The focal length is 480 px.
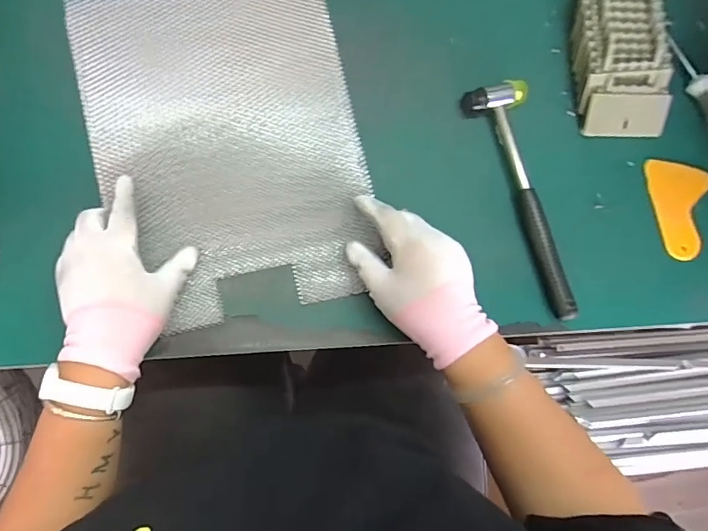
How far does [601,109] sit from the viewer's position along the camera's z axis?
1.753 ft

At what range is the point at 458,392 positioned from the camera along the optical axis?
421mm

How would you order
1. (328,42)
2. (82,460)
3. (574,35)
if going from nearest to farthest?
(82,460)
(328,42)
(574,35)

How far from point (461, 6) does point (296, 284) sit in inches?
13.43

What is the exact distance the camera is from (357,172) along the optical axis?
481 millimetres

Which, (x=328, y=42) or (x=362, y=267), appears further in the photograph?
(x=328, y=42)

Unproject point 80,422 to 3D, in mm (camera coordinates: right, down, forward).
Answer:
(-210, 120, 342)

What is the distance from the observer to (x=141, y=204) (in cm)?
43.0

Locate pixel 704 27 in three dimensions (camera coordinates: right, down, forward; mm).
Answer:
(384, -262, 605)

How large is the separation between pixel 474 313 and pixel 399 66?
27.8 cm

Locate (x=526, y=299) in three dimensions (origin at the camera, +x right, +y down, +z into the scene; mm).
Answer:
(170, 36, 506)

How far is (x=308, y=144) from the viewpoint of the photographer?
1.581 feet

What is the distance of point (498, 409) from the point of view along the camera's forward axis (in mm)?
406

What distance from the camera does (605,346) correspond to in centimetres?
66.6

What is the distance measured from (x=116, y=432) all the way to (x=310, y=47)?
15.82 inches

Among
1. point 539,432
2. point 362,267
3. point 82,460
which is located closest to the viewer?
point 82,460

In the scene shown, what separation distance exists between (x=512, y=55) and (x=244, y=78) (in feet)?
0.907

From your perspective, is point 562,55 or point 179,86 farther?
point 562,55

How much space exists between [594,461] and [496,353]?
0.112m

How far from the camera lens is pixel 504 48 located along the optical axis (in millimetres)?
535

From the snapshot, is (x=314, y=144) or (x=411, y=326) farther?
(x=314, y=144)

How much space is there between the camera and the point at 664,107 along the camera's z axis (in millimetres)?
547

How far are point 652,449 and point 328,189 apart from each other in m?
0.847
